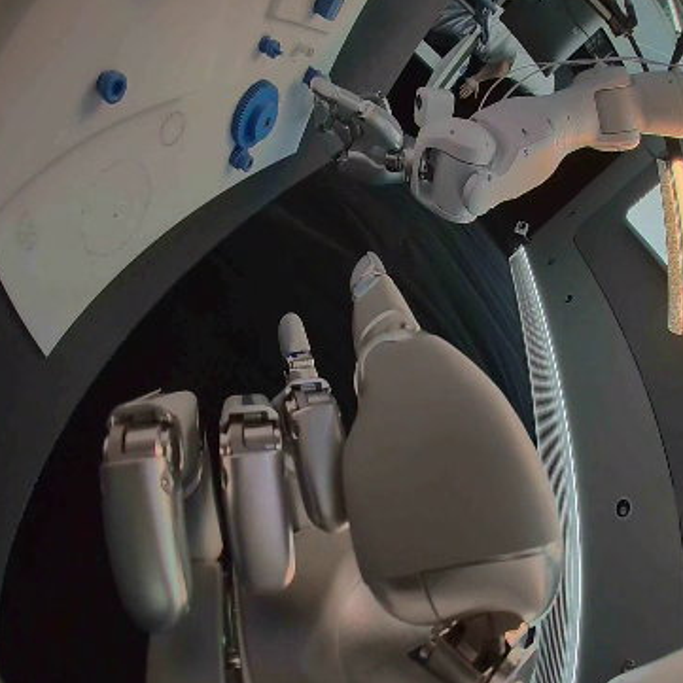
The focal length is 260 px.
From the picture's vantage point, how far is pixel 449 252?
1.50 metres

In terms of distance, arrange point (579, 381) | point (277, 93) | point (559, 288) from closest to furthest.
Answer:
point (277, 93)
point (579, 381)
point (559, 288)

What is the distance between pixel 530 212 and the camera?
7.397 ft

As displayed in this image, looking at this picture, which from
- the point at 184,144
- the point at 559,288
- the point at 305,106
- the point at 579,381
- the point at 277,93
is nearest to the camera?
the point at 184,144

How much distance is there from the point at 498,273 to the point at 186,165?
8.111 ft

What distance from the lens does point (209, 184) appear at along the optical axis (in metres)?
0.24

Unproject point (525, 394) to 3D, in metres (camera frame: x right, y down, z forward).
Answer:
(1.235, 0.266, 1.425)

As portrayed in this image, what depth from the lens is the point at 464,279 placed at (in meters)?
1.48

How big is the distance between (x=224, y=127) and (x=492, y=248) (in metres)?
2.72

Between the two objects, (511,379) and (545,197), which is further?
(545,197)

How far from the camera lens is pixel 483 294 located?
159.3 centimetres

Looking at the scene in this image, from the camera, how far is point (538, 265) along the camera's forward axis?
2.11 m

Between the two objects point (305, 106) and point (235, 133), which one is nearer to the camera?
point (235, 133)

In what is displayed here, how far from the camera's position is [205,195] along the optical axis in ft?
0.80

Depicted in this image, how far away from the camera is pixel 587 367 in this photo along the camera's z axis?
1194 mm

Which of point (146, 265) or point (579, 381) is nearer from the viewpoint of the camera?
point (146, 265)

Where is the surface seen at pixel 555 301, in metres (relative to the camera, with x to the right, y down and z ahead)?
(1.818, -0.317, 1.709)

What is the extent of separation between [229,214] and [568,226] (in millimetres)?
3004

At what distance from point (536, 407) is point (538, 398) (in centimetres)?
7.3

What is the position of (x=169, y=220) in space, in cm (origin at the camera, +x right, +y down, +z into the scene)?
(-16.6, -9.6, 20.8)

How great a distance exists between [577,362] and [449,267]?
42.93 inches

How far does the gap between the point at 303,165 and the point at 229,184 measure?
0.25 metres

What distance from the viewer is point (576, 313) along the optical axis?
1.45 metres
